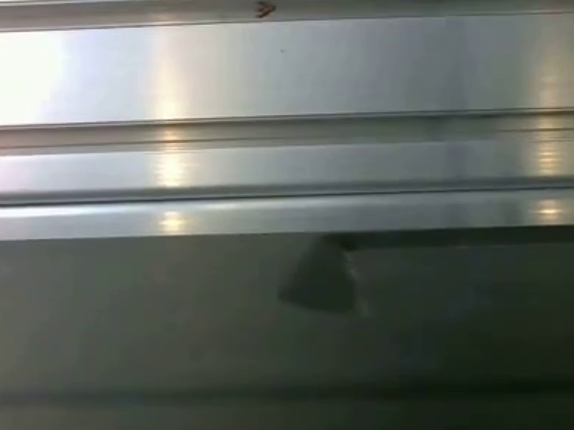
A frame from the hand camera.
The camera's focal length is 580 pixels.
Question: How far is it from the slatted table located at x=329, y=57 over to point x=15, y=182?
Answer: approximately 0.120 m

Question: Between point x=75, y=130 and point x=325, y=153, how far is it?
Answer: approximately 0.087 m

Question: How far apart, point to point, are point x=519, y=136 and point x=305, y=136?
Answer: approximately 0.075 m

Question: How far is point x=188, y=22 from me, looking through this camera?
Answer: approximately 0.195 m

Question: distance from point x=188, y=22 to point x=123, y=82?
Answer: approximately 0.030 m

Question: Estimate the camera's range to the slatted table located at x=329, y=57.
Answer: approximately 0.193 m

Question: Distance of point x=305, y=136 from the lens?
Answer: approximately 0.203 m

